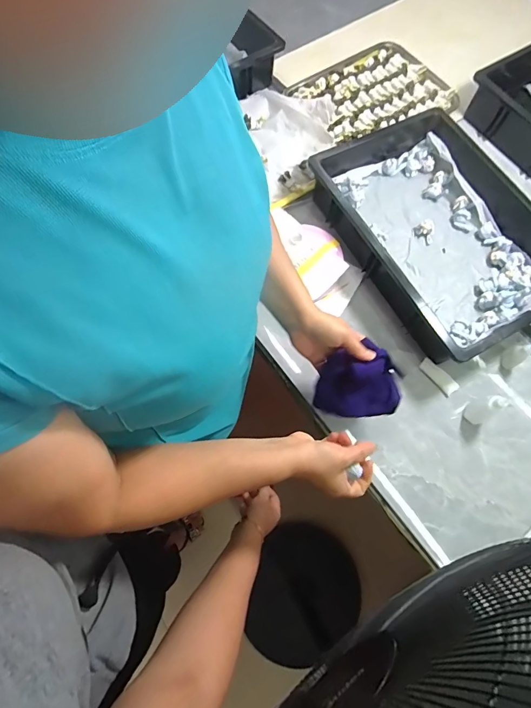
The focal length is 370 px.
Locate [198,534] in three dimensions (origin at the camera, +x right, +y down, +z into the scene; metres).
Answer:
(-0.221, 0.597, 1.225)

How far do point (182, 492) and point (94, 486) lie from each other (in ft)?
0.32

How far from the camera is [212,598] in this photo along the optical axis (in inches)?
15.69

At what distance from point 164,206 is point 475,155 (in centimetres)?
74.4

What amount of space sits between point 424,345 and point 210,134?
48.6 cm

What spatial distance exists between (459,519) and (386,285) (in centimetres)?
38.9

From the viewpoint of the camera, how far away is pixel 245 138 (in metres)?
0.34

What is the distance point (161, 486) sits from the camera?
0.35 metres

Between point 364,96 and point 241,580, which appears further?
point 364,96

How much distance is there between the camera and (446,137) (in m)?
0.74

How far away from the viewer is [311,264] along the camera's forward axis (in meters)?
0.64

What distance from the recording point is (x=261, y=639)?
101.3 centimetres

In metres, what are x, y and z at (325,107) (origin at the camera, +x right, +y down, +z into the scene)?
(0.119, -0.492, 0.739)

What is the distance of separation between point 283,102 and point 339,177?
0.717 ft

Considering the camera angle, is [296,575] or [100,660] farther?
[296,575]

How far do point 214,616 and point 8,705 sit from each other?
230mm

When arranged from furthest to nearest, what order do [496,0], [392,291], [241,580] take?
1. [496,0]
2. [392,291]
3. [241,580]

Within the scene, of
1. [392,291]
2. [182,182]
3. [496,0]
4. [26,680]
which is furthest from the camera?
[496,0]

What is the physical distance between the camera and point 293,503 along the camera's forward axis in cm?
126.5

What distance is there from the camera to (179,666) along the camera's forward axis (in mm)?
325

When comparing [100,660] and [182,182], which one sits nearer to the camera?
[182,182]

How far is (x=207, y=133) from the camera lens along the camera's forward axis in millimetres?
297

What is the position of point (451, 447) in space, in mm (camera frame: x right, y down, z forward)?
(293, 147, 582)
